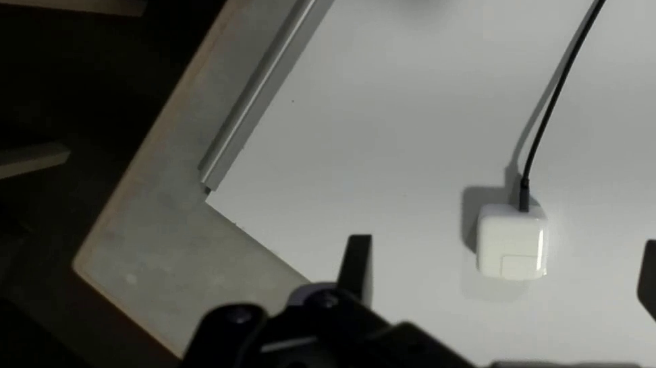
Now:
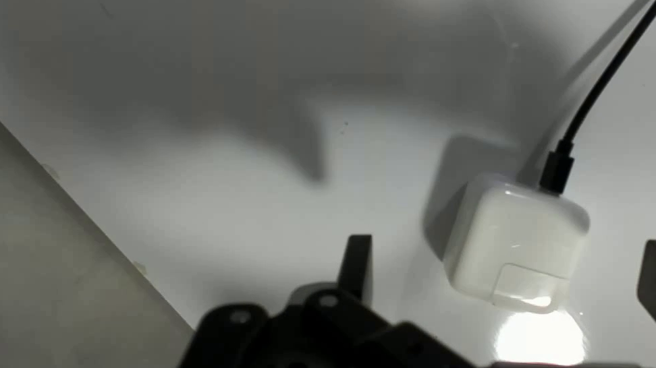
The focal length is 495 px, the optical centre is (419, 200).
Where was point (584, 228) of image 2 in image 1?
[545, 226]
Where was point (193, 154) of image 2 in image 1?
[337, 229]
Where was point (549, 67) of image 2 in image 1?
[507, 137]
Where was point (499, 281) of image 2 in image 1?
[502, 266]
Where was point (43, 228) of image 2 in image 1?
[280, 280]
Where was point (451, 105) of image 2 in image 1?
[459, 172]
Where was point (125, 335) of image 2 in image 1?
hidden
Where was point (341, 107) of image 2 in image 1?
[401, 188]
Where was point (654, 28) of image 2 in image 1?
[564, 98]
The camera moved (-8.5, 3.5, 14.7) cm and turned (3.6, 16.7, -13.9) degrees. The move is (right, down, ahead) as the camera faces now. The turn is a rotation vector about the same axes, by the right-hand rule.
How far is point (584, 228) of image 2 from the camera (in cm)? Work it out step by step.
Same point in image 1: (545, 226)
Lens distortion: small
Without the rotation = (545, 226) rotated by (-3.6, -16.7, 13.9) degrees = (386, 268)
Parallax in x = 386 - 584 = -198 px
Pixels from centre = 386 - 419 = -33 px
Depth = (focal length · move right - pixels from centre · move ahead) / parallax = (495 · (-8.5) - (-33) · 14.7) / (-198) = (-4207.5 - (-485.1)) / (-198) = -3722.4 / (-198) = 18.8 cm
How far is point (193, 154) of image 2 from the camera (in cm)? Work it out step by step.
Same point in image 1: (337, 229)
Lens distortion: small
Without the rotation = (337, 229) rotated by (-3.6, -16.7, 13.9) degrees = (168, 223)
Parallax in y = 223 - 154 = 69 px
Pixels from centre = 223 - 200 = 23 px
Depth = (focal length · move down - pixels from centre · move ahead) / parallax = (495 · 3.5 - 23 · 14.7) / 69 = (1732.5 - 338.1) / 69 = 1394.4 / 69 = 20.2 cm
